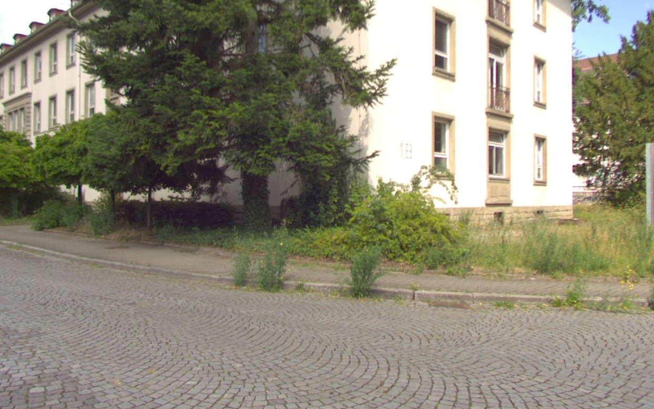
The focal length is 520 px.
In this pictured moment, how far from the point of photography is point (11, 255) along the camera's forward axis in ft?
46.0

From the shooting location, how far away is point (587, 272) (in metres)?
9.99

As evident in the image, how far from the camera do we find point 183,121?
11470mm

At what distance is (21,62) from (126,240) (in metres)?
29.1

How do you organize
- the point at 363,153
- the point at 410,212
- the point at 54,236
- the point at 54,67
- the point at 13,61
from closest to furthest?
the point at 410,212
the point at 363,153
the point at 54,236
the point at 54,67
the point at 13,61

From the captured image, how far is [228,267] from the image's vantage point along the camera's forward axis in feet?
36.7

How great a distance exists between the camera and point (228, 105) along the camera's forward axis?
39.1ft

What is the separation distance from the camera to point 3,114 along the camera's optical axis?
39.6 metres

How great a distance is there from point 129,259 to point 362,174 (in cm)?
684

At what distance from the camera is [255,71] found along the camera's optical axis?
12.0 meters

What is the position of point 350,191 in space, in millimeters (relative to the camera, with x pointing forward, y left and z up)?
(15802, -690, 395)

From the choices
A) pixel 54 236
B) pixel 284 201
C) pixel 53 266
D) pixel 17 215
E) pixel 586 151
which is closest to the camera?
pixel 53 266

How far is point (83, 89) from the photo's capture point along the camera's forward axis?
29.4m

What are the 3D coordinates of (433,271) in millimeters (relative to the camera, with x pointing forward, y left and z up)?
(10398, -2046, -1257)

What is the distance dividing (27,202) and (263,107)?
23.4 m

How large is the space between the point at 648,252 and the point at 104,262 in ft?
37.1

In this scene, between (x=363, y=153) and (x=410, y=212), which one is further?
(x=363, y=153)

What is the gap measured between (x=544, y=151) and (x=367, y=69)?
606 inches

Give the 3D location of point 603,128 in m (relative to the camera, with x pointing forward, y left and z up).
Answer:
(29.10, -14.84, 4.03)

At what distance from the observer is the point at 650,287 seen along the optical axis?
957cm

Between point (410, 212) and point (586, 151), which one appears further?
point (586, 151)

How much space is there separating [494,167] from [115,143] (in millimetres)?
15047

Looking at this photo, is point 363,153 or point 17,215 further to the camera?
point 17,215
